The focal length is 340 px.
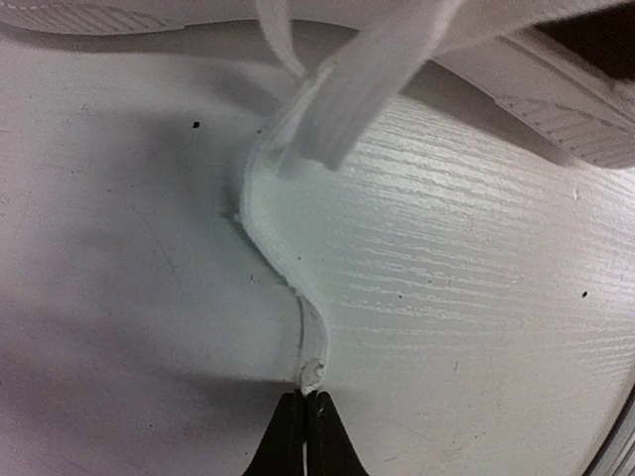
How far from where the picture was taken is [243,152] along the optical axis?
3.26 inches

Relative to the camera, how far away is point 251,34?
0.078 m

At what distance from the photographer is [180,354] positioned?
9.1 centimetres

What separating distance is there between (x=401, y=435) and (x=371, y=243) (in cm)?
7.0

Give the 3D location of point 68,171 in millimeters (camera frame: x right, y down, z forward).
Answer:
(-71, -18, 81)

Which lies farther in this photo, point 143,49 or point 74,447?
point 74,447

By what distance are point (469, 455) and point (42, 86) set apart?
0.201 meters

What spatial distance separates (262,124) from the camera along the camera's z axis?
0.269 ft

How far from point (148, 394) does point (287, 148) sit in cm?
8.8

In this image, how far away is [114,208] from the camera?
84mm

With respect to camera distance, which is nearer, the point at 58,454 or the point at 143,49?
the point at 143,49

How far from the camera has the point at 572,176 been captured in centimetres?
8.7

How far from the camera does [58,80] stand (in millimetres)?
77

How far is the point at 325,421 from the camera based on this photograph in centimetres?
7.2

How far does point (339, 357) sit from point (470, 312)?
1.64 inches

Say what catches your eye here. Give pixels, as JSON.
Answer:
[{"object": "white lace", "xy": [347, 109]}]

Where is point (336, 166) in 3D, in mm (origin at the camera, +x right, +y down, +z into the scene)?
(7, -17, 84)
